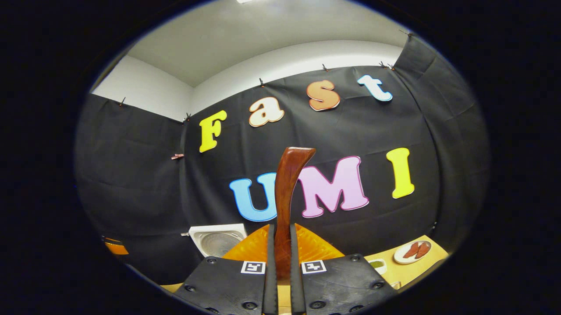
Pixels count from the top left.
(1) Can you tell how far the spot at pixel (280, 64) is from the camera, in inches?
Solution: Roughly 41.6 in.
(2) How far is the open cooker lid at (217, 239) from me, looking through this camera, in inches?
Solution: 19.7 in from the camera.
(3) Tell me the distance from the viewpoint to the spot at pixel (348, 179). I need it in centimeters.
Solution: Approximately 64.5 cm.
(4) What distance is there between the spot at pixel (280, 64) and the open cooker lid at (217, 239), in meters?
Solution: Roughly 1.600 m in a straight line.
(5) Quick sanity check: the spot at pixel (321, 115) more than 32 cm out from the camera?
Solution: yes
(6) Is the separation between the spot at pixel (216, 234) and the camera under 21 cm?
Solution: no
